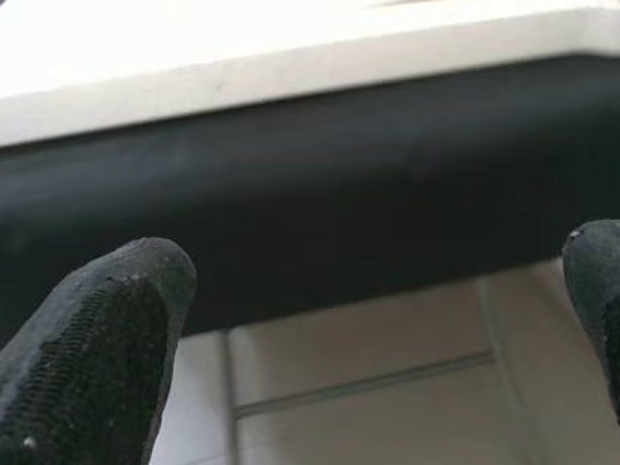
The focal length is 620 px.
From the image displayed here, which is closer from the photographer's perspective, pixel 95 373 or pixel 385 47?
pixel 95 373

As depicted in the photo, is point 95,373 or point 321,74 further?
point 321,74

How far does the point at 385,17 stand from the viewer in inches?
15.85

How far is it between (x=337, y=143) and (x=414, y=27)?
10.5 centimetres

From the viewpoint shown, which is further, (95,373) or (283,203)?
(283,203)

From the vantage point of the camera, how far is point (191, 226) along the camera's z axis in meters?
0.32

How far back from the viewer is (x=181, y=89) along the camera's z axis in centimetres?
37.1

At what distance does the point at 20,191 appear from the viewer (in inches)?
12.85

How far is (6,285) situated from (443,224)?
223 millimetres

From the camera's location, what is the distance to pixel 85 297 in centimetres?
7.7

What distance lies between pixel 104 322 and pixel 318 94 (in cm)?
32.7

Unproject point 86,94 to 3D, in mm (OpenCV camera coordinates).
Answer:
(-133, -83, 366)

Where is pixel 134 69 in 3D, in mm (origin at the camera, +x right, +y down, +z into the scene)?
(-106, -98, 369)

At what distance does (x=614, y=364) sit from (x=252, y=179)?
0.26m

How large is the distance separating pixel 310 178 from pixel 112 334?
25.4 cm

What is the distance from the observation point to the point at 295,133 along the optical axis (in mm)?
345

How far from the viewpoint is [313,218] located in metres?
0.32

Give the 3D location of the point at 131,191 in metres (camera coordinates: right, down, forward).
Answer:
(-0.092, -0.021, 0.321)

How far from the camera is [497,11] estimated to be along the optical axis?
0.39 metres

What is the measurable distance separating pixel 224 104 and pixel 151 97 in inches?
1.73

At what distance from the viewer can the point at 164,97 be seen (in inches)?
14.62
